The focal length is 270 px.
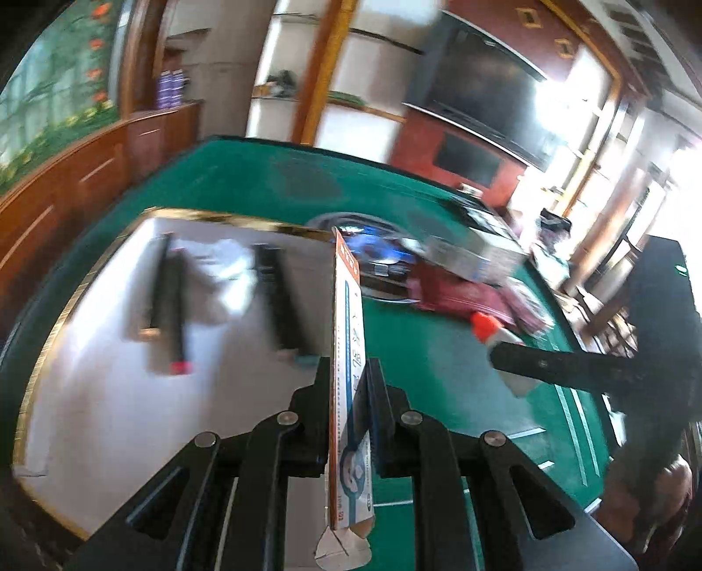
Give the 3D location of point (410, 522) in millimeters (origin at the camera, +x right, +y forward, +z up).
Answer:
(45, 142, -168)

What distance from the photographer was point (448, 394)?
233mm

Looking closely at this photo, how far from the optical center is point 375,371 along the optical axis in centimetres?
11.2

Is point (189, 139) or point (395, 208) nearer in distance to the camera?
point (395, 208)

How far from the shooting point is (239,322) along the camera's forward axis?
0.721 ft

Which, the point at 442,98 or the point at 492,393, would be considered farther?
the point at 442,98

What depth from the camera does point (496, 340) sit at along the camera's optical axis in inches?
6.89

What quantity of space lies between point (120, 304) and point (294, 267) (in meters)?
0.191

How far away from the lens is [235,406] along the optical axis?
0.560 ft

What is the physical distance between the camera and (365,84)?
3.994 feet

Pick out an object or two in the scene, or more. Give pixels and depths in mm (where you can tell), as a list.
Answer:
- bottle (487, 327): 185 mm
- green table (439, 360): 260 mm
- wooden cabinet (66, 189)

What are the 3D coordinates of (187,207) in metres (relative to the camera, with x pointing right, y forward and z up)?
(-0.234, 0.324, 0.125)

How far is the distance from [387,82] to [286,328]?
1623 mm

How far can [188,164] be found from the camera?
0.420 meters

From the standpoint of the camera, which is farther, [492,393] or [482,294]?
[482,294]

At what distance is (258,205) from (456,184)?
5.682 ft

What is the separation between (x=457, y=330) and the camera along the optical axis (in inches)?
11.78

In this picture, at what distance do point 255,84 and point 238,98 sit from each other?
268 millimetres
